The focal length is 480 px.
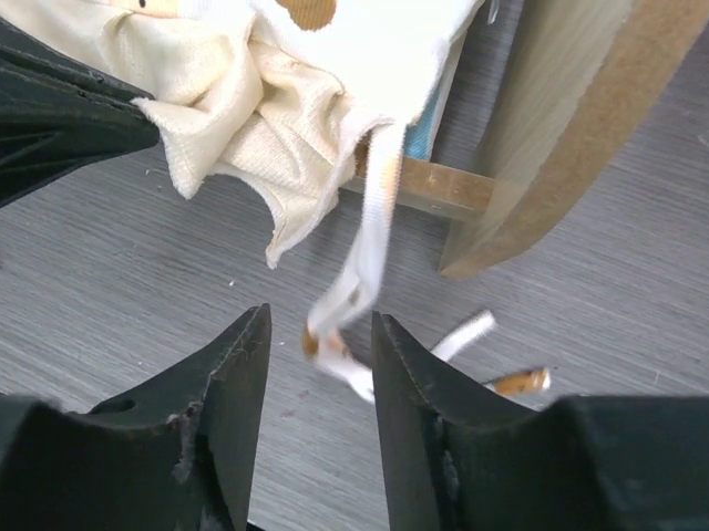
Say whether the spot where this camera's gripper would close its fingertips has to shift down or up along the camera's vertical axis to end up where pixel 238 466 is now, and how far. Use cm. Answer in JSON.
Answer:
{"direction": "down", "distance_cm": 2.4}

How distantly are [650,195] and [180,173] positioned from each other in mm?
268

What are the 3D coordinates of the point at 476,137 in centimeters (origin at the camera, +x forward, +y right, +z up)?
(30.1, 7.5, 7.9)

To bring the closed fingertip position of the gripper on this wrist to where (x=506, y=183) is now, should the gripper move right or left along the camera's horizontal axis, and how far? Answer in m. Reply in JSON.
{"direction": "right", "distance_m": 0.058}

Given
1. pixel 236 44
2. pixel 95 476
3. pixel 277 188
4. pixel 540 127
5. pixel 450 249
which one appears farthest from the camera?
pixel 450 249

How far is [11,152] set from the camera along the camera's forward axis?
5.48 inches

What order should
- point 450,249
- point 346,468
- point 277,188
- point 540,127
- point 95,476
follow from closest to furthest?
point 95,476, point 540,127, point 277,188, point 450,249, point 346,468

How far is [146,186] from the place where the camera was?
0.309m

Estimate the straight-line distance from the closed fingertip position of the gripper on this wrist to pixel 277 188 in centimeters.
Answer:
6.1

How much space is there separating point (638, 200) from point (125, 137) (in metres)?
0.280

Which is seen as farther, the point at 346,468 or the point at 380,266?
the point at 346,468

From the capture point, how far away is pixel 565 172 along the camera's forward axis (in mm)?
112

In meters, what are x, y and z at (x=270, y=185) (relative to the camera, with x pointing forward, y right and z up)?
(0.184, -0.033, 0.031)

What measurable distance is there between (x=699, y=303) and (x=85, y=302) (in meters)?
0.376

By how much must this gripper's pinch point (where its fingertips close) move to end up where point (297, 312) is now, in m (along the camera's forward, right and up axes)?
(0.147, -0.025, -0.012)

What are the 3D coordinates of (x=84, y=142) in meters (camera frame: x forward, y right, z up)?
(0.156, -0.091, 0.042)

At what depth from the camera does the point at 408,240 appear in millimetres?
297

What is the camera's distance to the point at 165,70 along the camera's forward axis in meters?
0.172

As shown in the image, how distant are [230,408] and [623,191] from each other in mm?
283

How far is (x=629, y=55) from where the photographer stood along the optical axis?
3.53 inches

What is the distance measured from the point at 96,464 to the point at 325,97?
0.143 m

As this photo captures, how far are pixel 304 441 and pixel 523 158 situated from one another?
0.220 meters

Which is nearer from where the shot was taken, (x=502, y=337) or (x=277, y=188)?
(x=277, y=188)

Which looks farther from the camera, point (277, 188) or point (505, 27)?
point (505, 27)

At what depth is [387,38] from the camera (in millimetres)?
165

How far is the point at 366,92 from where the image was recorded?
0.552 feet

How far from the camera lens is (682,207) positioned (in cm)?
29.0
